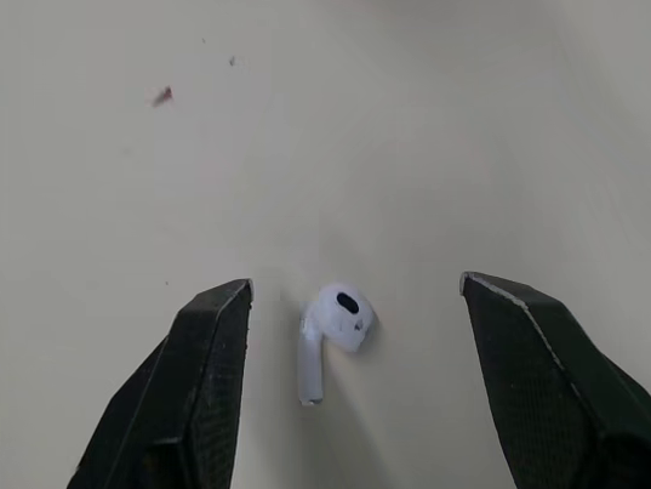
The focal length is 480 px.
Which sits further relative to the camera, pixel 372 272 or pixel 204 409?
pixel 372 272

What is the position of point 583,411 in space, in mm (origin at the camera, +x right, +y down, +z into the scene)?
(33, 22, 61)

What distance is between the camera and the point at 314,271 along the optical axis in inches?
4.64

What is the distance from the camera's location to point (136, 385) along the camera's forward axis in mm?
66

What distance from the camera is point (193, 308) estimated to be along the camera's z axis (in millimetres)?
81

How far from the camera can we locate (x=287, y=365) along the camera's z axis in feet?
0.372

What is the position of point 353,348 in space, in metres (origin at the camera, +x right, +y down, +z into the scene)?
(0.007, 0.025, 0.112)

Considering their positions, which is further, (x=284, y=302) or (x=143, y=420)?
(x=284, y=302)

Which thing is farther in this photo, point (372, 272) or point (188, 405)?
point (372, 272)

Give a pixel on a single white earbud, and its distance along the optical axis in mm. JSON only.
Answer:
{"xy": [333, 324], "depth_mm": 113}

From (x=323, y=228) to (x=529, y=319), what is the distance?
2.31 inches

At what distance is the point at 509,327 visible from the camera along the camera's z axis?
80 mm

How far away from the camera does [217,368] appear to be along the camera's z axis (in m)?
0.073

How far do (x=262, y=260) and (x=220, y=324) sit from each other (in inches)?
1.65

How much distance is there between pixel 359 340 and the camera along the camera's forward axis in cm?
11.2

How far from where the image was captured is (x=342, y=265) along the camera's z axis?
118mm

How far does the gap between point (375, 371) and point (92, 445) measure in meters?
0.066
